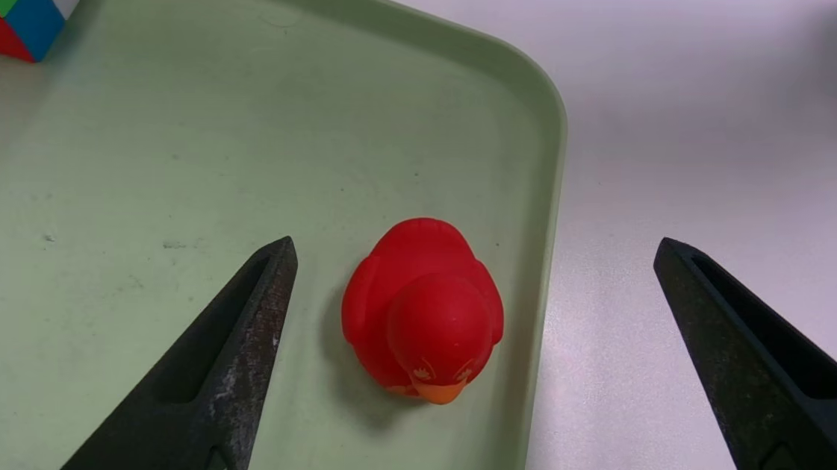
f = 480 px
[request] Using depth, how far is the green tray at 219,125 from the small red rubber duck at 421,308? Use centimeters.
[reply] 10.3 centimeters or so.
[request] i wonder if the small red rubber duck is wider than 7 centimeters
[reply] no
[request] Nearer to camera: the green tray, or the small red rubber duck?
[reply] the small red rubber duck
